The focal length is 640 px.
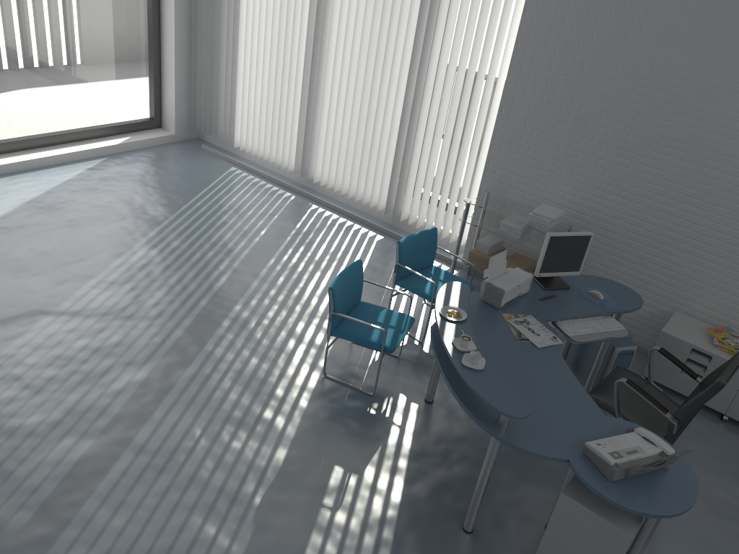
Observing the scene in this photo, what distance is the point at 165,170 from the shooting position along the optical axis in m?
7.26

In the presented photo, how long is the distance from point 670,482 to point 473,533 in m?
1.07

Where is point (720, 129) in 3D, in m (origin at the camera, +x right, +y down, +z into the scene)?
(2.48, -1.04, 4.53)

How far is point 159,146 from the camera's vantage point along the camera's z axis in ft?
25.9

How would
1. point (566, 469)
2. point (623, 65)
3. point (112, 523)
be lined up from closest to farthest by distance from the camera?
point (112, 523), point (566, 469), point (623, 65)

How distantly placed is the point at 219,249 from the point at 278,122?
6.66 feet

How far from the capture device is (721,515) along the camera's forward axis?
3.87 meters

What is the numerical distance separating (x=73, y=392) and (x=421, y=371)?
2323mm

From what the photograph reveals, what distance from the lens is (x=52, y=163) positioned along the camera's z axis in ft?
22.7

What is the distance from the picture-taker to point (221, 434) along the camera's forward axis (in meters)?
3.85

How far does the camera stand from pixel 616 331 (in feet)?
13.7

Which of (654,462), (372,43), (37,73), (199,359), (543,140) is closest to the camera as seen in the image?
(654,462)

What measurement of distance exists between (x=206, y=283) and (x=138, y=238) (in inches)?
38.5

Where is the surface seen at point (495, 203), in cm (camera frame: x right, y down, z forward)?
(108, -63, 549)

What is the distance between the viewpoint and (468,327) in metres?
3.61

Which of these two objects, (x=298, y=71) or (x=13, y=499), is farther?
(x=298, y=71)

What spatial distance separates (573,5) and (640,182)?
1449mm

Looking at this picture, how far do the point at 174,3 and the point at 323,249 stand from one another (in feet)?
11.7

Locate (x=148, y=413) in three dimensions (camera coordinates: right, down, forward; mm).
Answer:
(-1353, 837, 3916)

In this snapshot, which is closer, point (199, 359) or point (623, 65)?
point (199, 359)

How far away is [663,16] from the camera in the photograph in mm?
4520

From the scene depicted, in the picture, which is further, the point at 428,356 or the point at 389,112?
the point at 389,112

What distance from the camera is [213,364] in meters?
4.41
